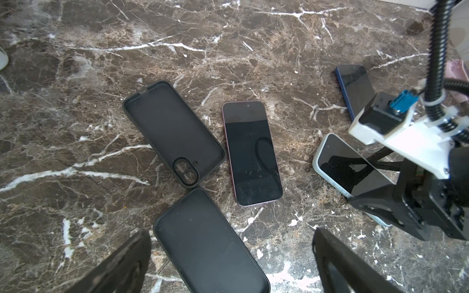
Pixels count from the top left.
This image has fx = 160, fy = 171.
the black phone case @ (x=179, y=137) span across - 3 inches
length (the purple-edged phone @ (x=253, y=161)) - 6 inches
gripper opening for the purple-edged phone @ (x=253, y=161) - 3 inches
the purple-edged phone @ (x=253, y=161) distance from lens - 9 inches
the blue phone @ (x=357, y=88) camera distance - 13 inches
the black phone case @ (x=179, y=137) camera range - 9 inches
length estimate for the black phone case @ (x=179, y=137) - 6 inches
